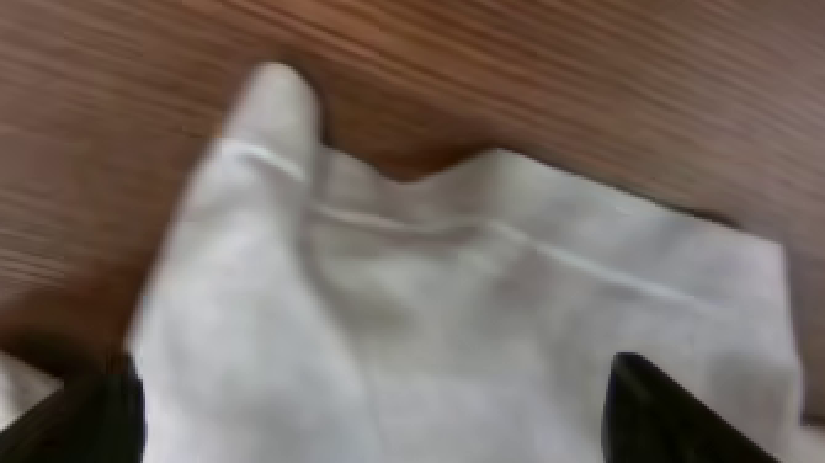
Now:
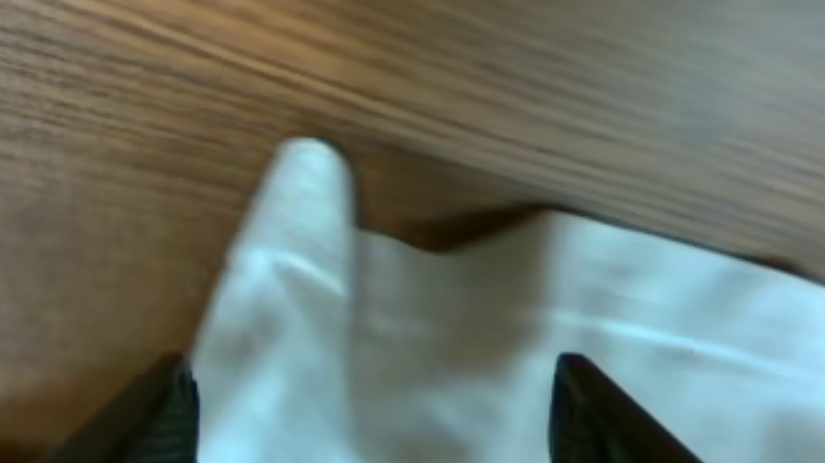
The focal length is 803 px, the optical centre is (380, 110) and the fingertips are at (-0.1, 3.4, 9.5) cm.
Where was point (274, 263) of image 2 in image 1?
[244, 152]
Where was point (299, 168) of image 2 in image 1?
[269, 84]
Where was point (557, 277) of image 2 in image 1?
[503, 202]
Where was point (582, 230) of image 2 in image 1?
[527, 167]
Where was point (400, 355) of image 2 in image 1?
[355, 237]
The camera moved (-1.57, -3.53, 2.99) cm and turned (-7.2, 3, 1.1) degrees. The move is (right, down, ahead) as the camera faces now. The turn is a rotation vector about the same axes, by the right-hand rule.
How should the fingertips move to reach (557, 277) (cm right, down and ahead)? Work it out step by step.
Same point in image 1: (503, 202)
Lens distortion: small
With the camera's turn undone = (503, 202) rotated by (7.2, -3, -1.1) degrees = (460, 98)
Shift in y = 98 - 277 = -179 px
Pixels from centre = 98 - 110 = -12 px
Depth = (focal length × move down - pixels from centre × move ahead) / shift = (803 × (-3.53) - (-12) × 2.99) / (-179) = (-2834.59 - (-35.88)) / (-179) = -2798.71 / (-179) = 15.6 cm
Right of the camera = (x - centre x) × depth / focal length = (557 - 380) × 15.6 / 803 = 3.4 cm
Down from the camera = (y - centre y) × depth / focal length = (277 - 110) × 15.6 / 803 = 3.2 cm
From the fingertips = (right, down, depth) - fingertips = (3.4, 3.2, 15.6) - (-0.1, 3.4, 9.5) = (3.5, -0.2, 6.1) cm
Between the fingers? no
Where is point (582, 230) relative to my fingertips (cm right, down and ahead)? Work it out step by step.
Same point in image 1: (527, 167)
Lens distortion: small
With the camera's turn undone = (527, 167) rotated by (7.2, -3, -1.1) degrees = (484, 63)
Shift in y = 63 - 230 = -167 px
Pixels from centre = 63 - 110 = -47 px
Depth = (focal length × move down - pixels from centre × move ahead) / shift = (803 × (-3.53) - (-47) × 2.99) / (-167) = (-2834.59 - (-140.53)) / (-167) = -2694.06 / (-167) = 16.1 cm
Right of the camera = (x - centre x) × depth / focal length = (582 - 380) × 16.1 / 803 = 4.1 cm
Down from the camera = (y - centre y) × depth / focal length = (230 - 110) × 16.1 / 803 = 2.4 cm
From the fingertips = (right, down, depth) - fingertips = (4.1, 2.4, 16.1) - (-0.1, 3.4, 9.5) = (4.2, -1.0, 6.6) cm
Between the fingers? no
